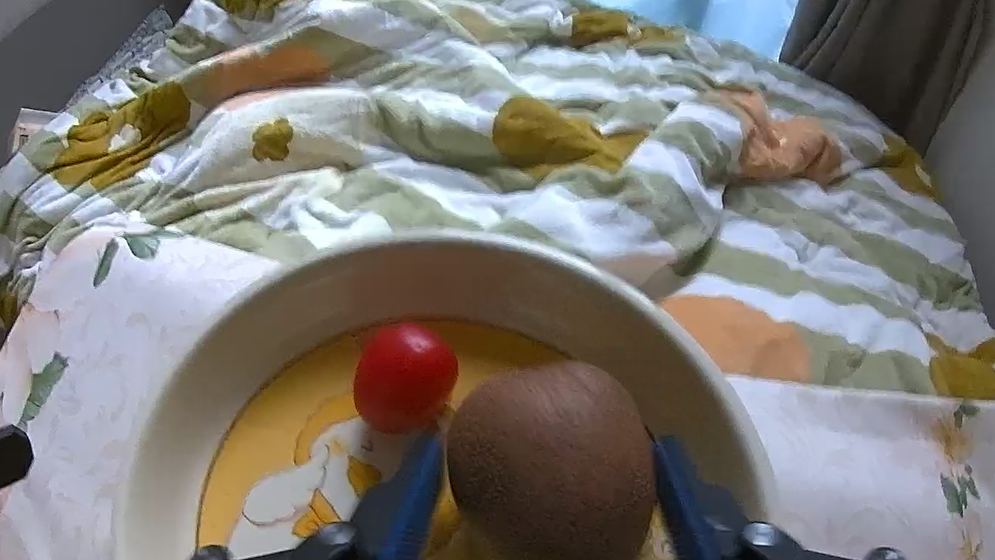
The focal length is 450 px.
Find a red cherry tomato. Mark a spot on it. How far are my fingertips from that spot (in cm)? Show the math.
Where the fingertips would meet: at (547, 456), depth ≈ 12.9 cm
Red cherry tomato: at (405, 376), depth ≈ 12.7 cm
Forward = object depth − fingertip depth = 12.7 − 12.9 = -0.2 cm
Right of the fingertips ≈ -4.1 cm
Down from the fingertips ≈ -2.3 cm
Distance = √(forward² + right² + down²) = √((-0.2)² + (-4.1)² + (-2.3)²) = 4.7 cm
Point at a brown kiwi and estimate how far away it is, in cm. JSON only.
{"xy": [554, 476], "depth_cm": 9.6}
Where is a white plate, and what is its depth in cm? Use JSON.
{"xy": [175, 389], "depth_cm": 11.2}
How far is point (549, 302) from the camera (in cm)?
15.1
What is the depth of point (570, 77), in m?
0.656
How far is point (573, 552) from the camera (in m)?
0.093
